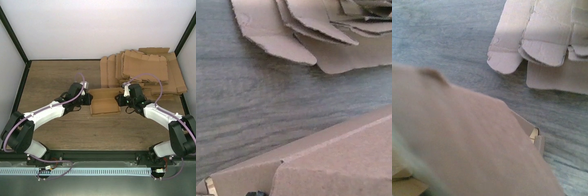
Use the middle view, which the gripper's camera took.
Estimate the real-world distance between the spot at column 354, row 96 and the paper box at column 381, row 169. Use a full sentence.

The actual distance between the spot at column 354, row 96 and the paper box at column 381, row 169 is close to 9.1 inches.

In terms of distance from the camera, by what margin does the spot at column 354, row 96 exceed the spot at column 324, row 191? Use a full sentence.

The depth of the spot at column 354, row 96 exceeds that of the spot at column 324, row 191 by 8.7 inches.

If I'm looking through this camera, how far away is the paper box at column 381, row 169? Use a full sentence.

The paper box at column 381, row 169 appears at a camera distance of 2.7 inches.

